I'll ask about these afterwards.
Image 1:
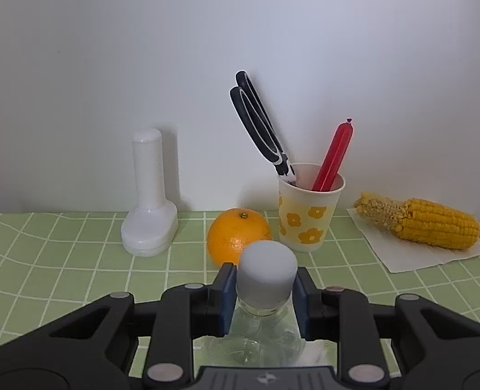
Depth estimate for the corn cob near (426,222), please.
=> Roughly 364 millimeters.
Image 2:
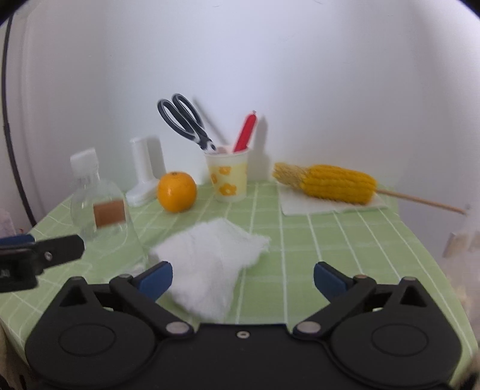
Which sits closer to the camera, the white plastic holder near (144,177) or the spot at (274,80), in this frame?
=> The spot at (274,80) sits closer.
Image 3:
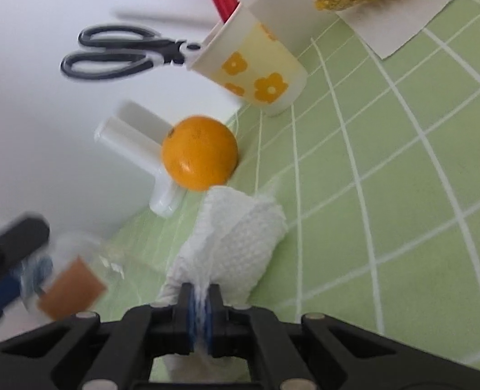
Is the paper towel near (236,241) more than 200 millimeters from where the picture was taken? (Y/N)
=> N
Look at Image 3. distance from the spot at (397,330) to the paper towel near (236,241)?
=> roughly 74 millimeters
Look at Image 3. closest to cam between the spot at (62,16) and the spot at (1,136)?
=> The closer one is the spot at (62,16).
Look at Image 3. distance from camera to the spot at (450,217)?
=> Approximately 99 millimeters.
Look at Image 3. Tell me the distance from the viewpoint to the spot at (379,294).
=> The spot at (379,294) sits about 107 millimeters away.
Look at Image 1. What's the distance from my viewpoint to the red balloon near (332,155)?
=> Somewhere near 372 millimeters.
